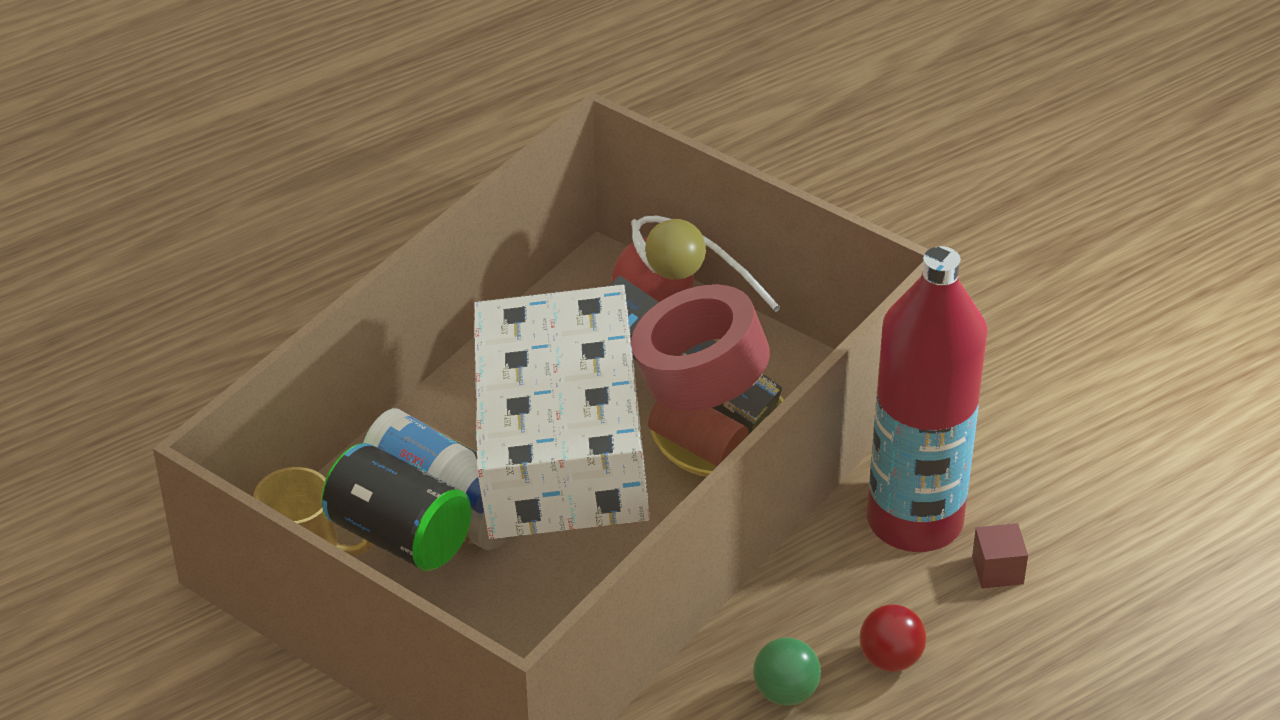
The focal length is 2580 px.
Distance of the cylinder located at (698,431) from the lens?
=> 2.31 meters
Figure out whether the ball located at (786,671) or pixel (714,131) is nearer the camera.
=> The ball located at (786,671)
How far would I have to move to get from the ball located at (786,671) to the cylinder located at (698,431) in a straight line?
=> 0.27 meters
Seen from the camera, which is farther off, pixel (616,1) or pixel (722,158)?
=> Pixel (616,1)
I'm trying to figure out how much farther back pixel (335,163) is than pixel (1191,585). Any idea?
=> 0.42 meters
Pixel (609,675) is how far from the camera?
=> 2.11 meters
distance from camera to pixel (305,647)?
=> 2.19 meters
